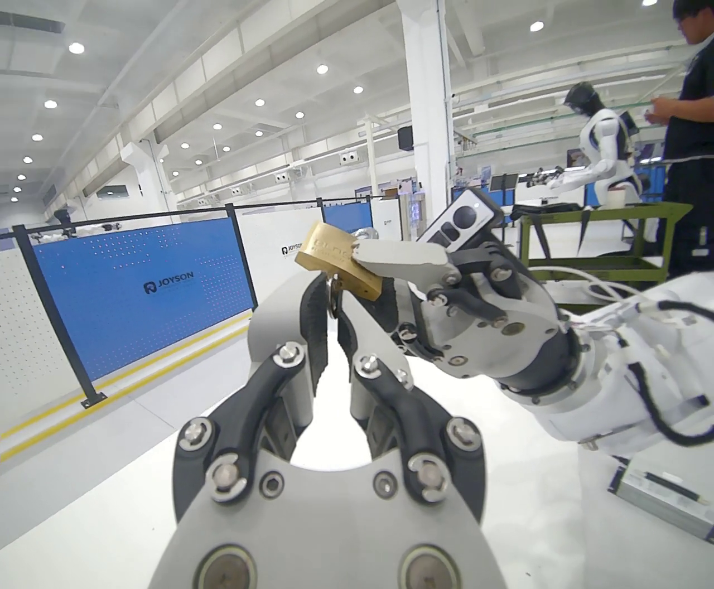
<question>Between the small silver key at (336, 286) and pixel (583, 398), what's the distance (cm)?</question>
<answer>Looks like 18.1 centimetres.</answer>
<question>Between pixel (230, 167) and the small silver key at (336, 286), what's closest to the camera?</question>
<answer>It's the small silver key at (336, 286).</answer>
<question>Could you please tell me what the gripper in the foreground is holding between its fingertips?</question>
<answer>It is holding a small key up to a brass padlock.</answer>
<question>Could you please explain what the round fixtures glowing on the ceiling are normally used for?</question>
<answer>They are normally used to light up the room.</answer>
<question>Distance of the brass padlock at (329, 254) from the lens (cm)?</question>
<answer>It's 13.0 centimetres away.</answer>
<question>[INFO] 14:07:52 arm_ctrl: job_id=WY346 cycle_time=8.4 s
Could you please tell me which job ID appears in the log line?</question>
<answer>WY346</answer>
<question>Could you tell me how far apart pixel (248, 268) and the brass padlock at (329, 254) really are (cm)?</question>
<answer>I get 268.2 centimetres.</answer>
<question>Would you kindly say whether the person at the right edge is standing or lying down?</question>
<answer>Standing.</answer>
